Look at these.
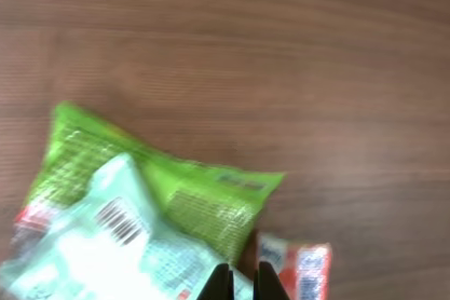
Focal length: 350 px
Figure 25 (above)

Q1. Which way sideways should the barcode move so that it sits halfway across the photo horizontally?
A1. Right

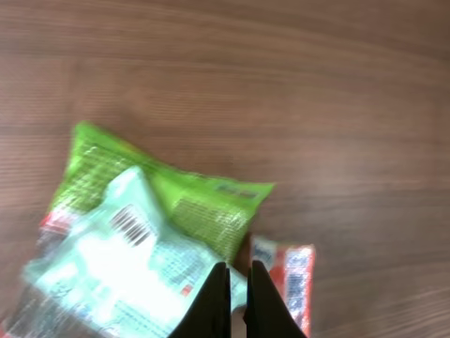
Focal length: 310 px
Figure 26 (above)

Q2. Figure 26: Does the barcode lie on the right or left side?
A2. Left

